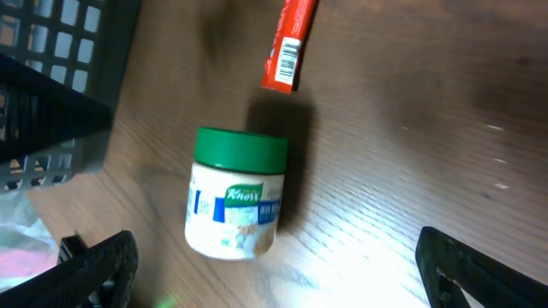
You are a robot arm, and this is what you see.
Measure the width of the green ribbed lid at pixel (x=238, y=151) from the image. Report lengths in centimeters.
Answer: Just about 2.4 cm.
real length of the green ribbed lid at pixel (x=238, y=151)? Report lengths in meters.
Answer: It measures roughly 0.061 m.
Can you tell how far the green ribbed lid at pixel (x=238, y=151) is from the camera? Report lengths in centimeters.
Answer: 17.2 cm from the camera.
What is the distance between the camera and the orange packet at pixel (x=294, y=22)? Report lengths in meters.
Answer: Around 0.206 m.
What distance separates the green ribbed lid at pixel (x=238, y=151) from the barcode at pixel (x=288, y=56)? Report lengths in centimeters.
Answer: It comes to 8.7 cm.
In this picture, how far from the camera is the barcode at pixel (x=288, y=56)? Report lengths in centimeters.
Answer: It's 20.9 cm away.
